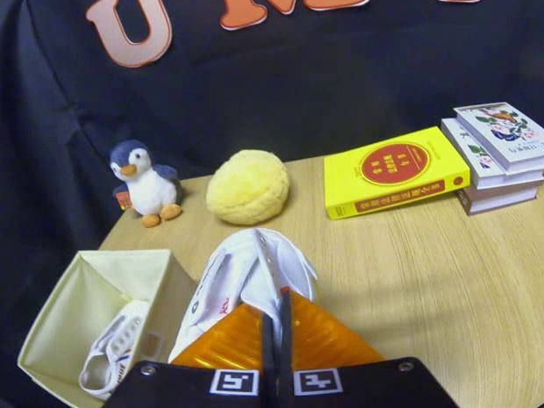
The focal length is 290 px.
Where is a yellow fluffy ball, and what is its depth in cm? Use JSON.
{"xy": [249, 185], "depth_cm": 50.7}
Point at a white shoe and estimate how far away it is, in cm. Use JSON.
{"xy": [128, 317], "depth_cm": 35.5}
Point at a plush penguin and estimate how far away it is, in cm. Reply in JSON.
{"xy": [151, 185], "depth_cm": 61.2}
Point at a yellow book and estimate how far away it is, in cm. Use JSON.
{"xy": [409, 168], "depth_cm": 47.8}
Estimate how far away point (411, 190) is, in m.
0.445
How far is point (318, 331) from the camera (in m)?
0.099
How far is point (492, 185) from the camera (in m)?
0.375
